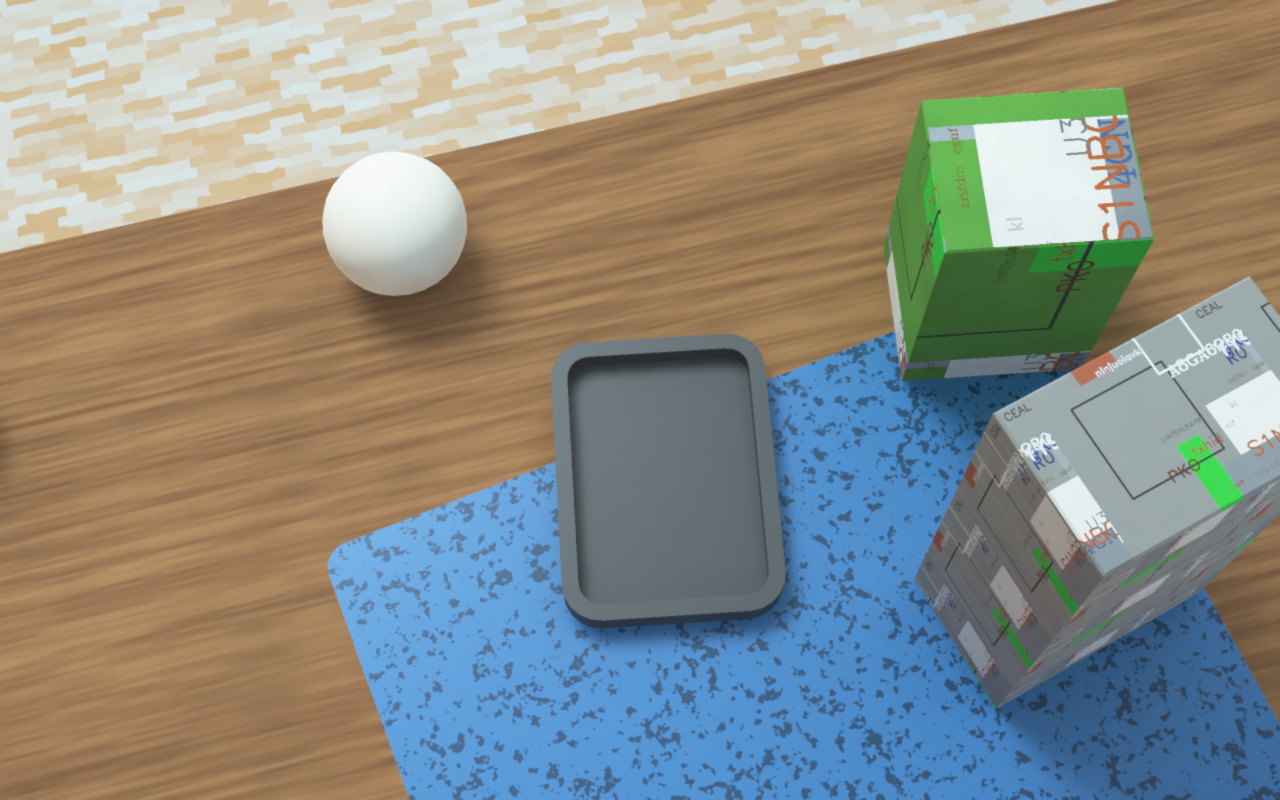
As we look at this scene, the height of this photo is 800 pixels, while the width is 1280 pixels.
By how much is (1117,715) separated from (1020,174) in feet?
0.67

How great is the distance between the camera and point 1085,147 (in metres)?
0.62

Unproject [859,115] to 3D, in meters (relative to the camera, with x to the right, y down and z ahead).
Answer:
(0.093, -0.121, 0.755)

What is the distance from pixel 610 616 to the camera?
26.02 inches

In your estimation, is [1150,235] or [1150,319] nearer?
[1150,235]

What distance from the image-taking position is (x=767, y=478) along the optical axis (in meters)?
0.68

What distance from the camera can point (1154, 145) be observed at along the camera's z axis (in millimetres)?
749

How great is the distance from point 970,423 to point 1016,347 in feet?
0.12

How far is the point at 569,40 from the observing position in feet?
5.52

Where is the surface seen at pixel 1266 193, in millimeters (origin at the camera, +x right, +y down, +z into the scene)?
(261, -86, 740)

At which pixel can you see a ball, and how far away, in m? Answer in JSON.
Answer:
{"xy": [394, 223], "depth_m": 0.677}

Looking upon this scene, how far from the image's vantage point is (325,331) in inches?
28.30

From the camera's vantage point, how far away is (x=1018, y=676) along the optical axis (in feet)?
2.02

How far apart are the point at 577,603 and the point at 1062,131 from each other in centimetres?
24.5

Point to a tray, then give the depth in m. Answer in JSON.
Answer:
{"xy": [666, 481], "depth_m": 0.690}

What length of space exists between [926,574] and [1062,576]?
0.13m

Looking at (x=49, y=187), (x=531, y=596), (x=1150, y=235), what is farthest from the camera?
(x=49, y=187)

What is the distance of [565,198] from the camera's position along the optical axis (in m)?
0.74

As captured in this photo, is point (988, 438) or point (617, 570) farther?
point (617, 570)
